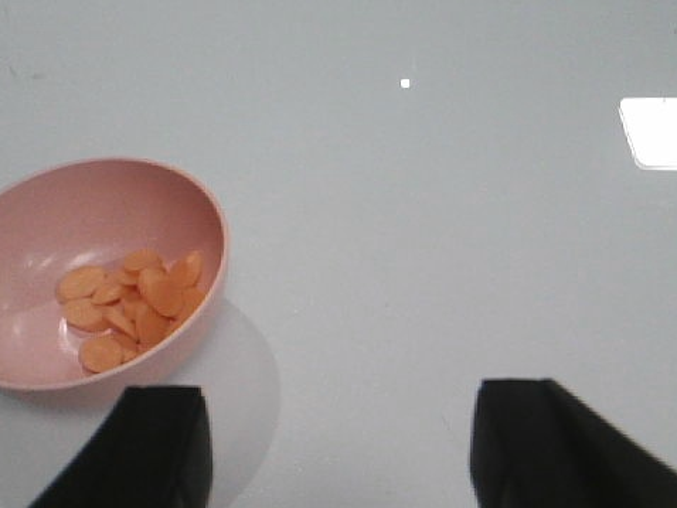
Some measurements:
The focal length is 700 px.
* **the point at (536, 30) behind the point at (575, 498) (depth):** 44 cm
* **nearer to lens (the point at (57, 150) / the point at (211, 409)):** the point at (211, 409)
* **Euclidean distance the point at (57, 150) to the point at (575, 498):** 43 cm
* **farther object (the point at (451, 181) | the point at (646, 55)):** the point at (646, 55)
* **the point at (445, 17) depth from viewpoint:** 54 cm
